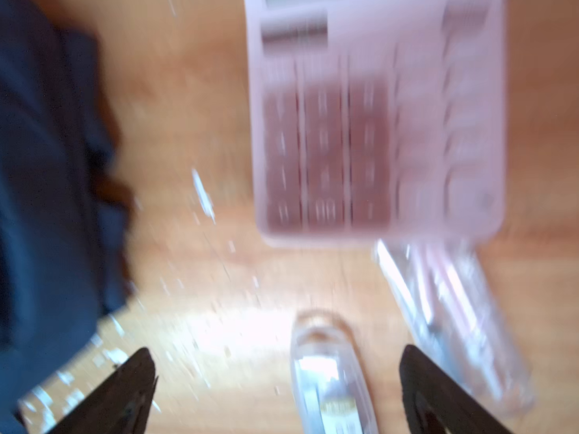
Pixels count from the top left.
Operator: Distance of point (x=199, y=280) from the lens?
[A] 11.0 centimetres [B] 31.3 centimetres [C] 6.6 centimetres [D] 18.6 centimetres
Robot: D
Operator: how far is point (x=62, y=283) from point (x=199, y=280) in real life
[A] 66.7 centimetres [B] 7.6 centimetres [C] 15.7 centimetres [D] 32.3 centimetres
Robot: B
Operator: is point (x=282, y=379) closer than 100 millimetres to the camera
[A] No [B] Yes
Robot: A
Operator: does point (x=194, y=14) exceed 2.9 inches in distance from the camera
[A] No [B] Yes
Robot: B
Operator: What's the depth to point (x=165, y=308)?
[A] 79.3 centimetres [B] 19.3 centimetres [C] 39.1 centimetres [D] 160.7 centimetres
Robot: B
